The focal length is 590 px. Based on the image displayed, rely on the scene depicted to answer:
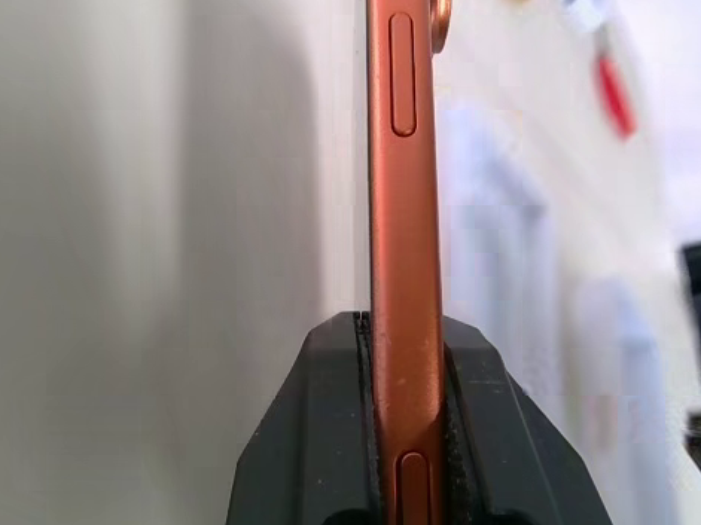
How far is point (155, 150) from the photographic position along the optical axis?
131 millimetres

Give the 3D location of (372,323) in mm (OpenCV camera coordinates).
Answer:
(3, 8, 74)

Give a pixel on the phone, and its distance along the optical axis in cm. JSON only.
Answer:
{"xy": [404, 142], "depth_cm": 8.2}

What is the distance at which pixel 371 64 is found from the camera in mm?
86

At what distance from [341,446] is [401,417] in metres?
0.010

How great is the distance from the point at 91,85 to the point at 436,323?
0.303 feet

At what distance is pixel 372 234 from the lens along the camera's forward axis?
0.257 ft

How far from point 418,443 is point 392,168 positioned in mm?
36

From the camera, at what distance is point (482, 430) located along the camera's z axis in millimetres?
65

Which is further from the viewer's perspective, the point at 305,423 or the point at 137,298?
the point at 137,298

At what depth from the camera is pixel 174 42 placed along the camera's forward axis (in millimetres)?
145

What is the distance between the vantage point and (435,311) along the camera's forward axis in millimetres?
73

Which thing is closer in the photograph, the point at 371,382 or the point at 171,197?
the point at 371,382

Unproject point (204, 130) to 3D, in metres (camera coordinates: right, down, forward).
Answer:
(-0.036, -0.033, 0.146)

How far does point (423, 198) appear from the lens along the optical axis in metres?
0.079

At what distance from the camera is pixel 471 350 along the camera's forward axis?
0.080 m

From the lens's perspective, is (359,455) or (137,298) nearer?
(359,455)

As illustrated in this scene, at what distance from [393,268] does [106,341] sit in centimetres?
6.3
